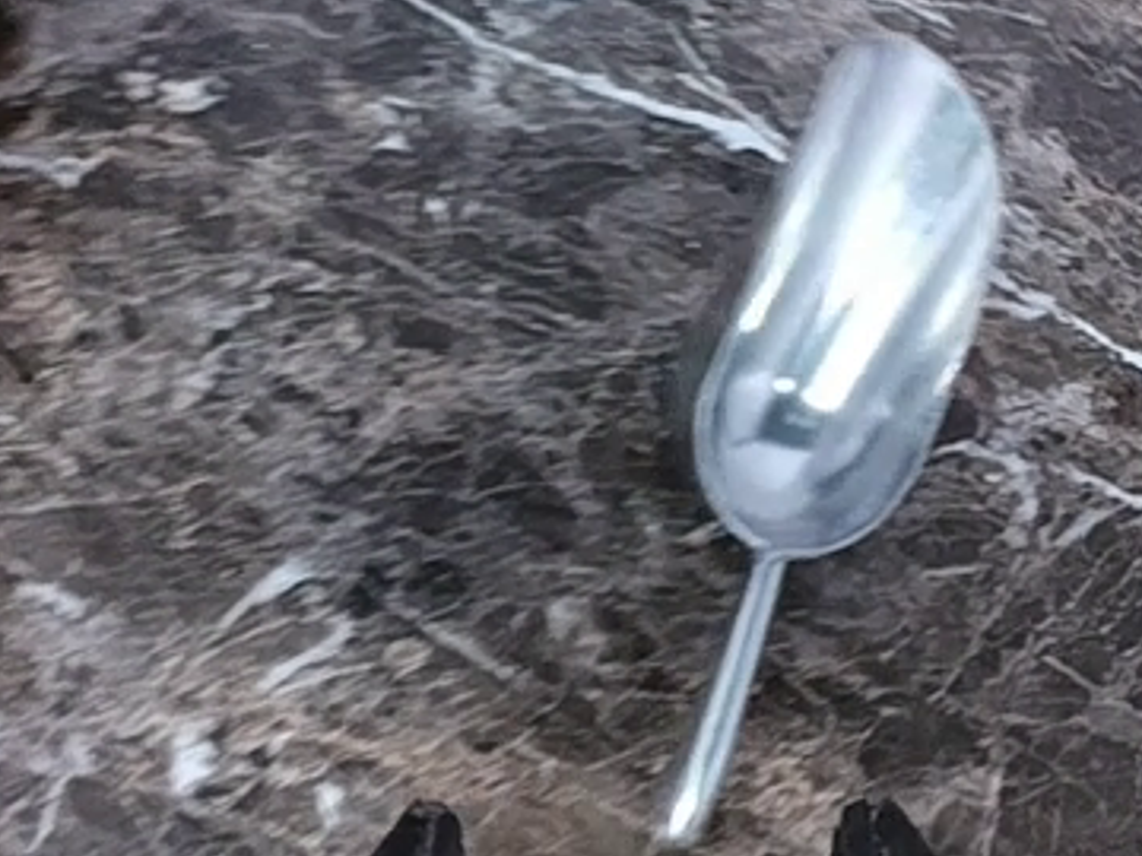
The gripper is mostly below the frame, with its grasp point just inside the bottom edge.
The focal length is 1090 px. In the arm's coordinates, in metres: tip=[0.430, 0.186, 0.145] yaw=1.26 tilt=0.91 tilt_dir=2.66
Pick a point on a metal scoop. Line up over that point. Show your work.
Metal scoop: pixel (813, 391)
Where the gripper would land: (511, 815)
Offset right in the image ≈ 0.054 m
Offset up in the image ≈ 0.084 m
Image right, in the arm's axes = (cos(yaw), sin(yaw)) = (cos(1.26), sin(1.26)) = (0.306, 0.952)
Image up, in the arm's axes = (-sin(yaw), cos(yaw)) = (-0.952, 0.306)
Move = offset right * image right + offset up * image up = 0.054 * (0.306, 0.952) + 0.084 * (-0.952, 0.306) = (-0.063, 0.077) m
Goal = tip + move = (0.430, 0.186) + (-0.063, 0.077) = (0.367, 0.263) m
Distance to move = sqrt((-0.063)^2 + 0.077^2) = 0.099 m
Lined up before the move (within 0.02 m)? 0.099 >= 0.02, so no
